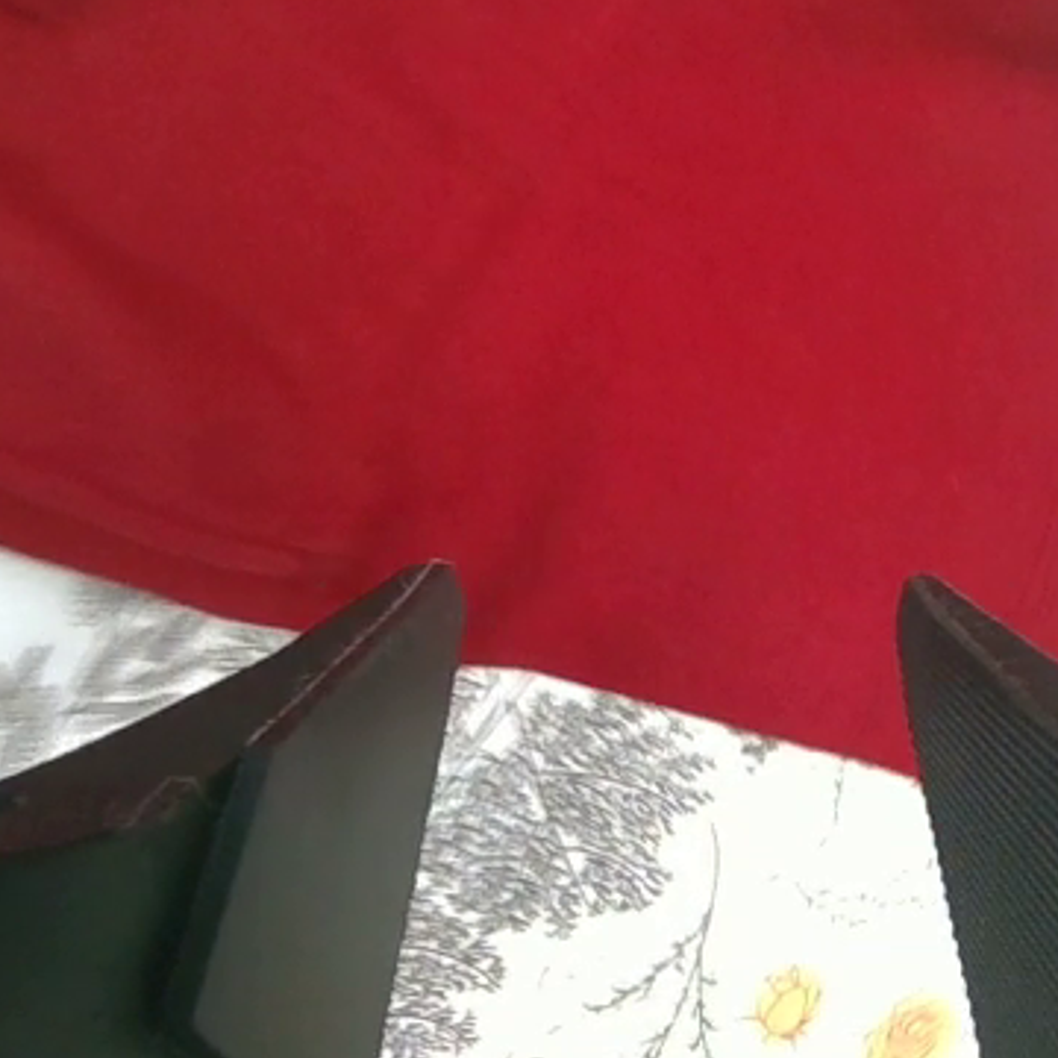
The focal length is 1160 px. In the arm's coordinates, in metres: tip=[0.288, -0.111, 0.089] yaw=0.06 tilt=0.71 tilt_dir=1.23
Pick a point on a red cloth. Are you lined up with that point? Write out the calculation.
Red cloth: pixel (686, 189)
Going straight down, the gripper lands at: (547, 466)
Offset right in the image ≈ 0.027 m
Offset up in the image ≈ 0.051 m
Image right, in the arm's axes = (cos(yaw), sin(yaw)) = (cos(0.06), sin(0.06)) = (0.998, 0.060)
Image up, in the arm's axes = (-sin(yaw), cos(yaw)) = (-0.060, 0.998)
Move = offset right * image right + offset up * image up = 0.027 * (0.998, 0.060) + 0.051 * (-0.060, 0.998) = (0.024, 0.053) m
New position = tip + move = (0.288, -0.111) + (0.024, 0.053) = (0.312, -0.058) m
Distance to move = sqrt(0.024^2 + 0.053^2) = 0.058 m
Lined up (within 0.02 m)? 0.058 >= 0.02, so no
